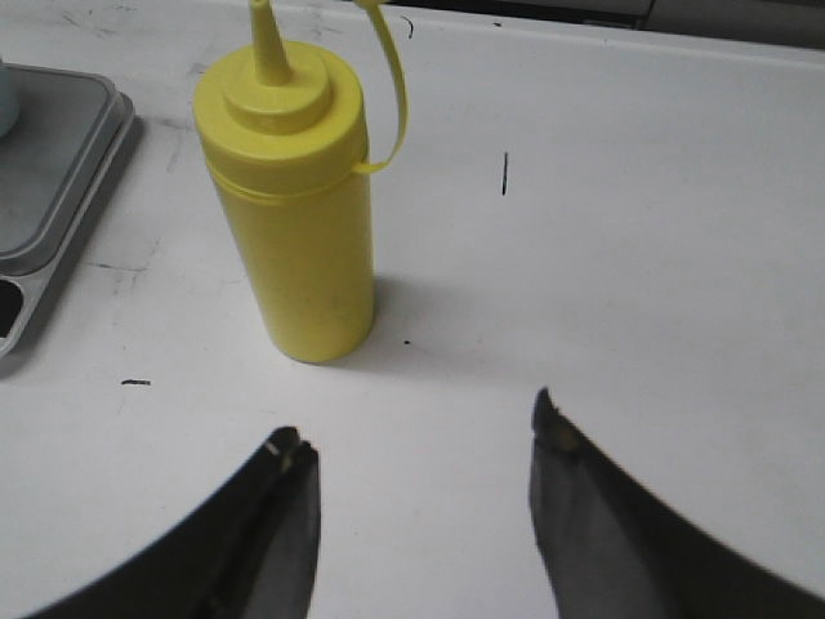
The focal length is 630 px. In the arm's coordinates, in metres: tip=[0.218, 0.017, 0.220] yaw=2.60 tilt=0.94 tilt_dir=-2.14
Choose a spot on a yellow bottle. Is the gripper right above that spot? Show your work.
Yellow bottle: at (300, 219)
Where the gripper would land: (411, 617)
Gap right in the image ≈ -0.042 m
Gap up in the image ≈ 0.118 m
Image right, in the arm's axes = (cos(yaw), sin(yaw)) = (cos(2.60), sin(2.60)) = (-0.857, 0.516)
Image up, in the arm's axes = (-sin(yaw), cos(yaw)) = (-0.516, -0.857)
Move = gap right × image right + gap up × image up = -0.042 × (-0.857, 0.516) + 0.118 × (-0.516, -0.857) = (-0.025, -0.123) m
Target = tip + move = (0.218, 0.017) + (-0.025, -0.123) = (0.193, -0.106) m
Distance to move = √((-0.025)² + (-0.123)²) = 0.126 m
Lined up (within 0.02 m)? 0.126 ≥ 0.02, so no
